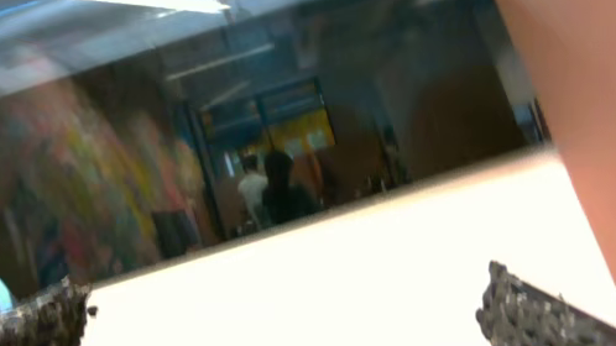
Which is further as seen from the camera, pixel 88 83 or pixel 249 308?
pixel 88 83

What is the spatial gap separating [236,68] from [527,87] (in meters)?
0.59

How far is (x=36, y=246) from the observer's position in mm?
775

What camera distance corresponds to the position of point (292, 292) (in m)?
0.74

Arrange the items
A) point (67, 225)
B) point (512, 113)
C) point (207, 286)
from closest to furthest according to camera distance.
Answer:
point (207, 286), point (67, 225), point (512, 113)

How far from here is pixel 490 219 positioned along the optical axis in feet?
2.55

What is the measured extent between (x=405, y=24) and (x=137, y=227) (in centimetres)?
69.2

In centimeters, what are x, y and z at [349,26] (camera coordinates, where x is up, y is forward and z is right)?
(30.4, 83.9, 8.4)

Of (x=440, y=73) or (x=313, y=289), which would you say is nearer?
(x=313, y=289)

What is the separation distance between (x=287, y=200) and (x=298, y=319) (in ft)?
0.75

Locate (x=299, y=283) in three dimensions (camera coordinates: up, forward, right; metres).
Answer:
(-0.203, 0.741, -0.016)

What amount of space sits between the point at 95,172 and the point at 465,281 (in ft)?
2.48

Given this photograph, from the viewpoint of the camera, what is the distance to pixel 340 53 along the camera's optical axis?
0.84 metres

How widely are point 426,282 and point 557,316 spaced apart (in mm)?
728

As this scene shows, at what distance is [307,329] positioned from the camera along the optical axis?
2.418 feet

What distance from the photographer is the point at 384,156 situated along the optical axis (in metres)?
0.83

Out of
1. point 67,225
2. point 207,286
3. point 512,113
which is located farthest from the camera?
point 512,113

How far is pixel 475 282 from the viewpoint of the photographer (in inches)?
30.28

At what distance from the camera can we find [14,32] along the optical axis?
31.18 inches

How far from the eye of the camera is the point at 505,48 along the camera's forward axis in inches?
33.27

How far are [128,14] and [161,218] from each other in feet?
1.43

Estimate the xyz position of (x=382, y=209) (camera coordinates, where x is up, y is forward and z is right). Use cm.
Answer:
(-6.8, 76.2, 13.7)

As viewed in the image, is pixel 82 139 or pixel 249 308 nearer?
pixel 249 308
